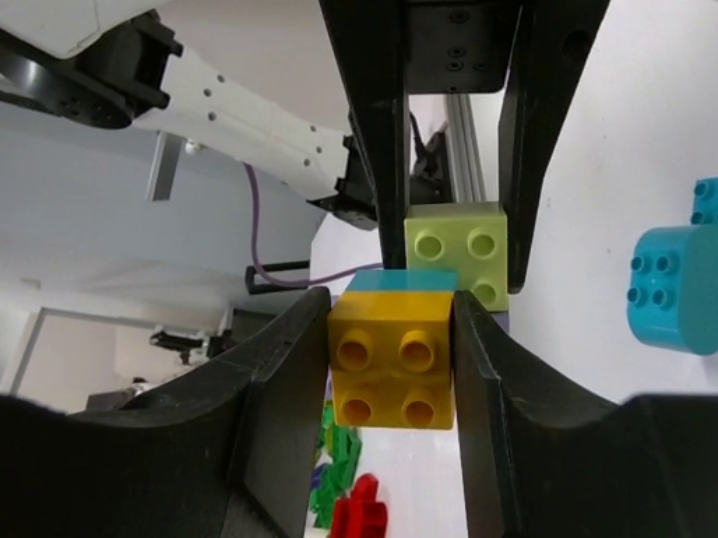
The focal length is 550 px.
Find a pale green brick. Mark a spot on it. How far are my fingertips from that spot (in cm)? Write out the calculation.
Where the fingertips would meet: pixel (391, 298), depth ≈ 14.9 cm
Pale green brick: pixel (461, 238), depth ≈ 16.7 cm
Ahead = object depth − fingertip depth = 16.7 − 14.9 = 1.8 cm
Right of the fingertips ≈ 2.1 cm
Down from the fingertips ≈ -1.6 cm
Straight-line distance = √(ahead² + right² + down²) = √(1.8² + 2.1² + (-1.6)²) = 3.2 cm
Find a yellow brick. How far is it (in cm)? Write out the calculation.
Pixel: (390, 337)
Edges: (391, 292), (391, 426)
Size in the image = 426 − 292 = 134 px
Actual size ≈ 3.5 cm
Distance from the camera = focal length × actual size / size in the image = 550 × 3.5 / 134 = 14.4 cm
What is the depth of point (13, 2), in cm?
30.4
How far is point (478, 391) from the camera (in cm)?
8.0
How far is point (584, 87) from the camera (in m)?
0.45
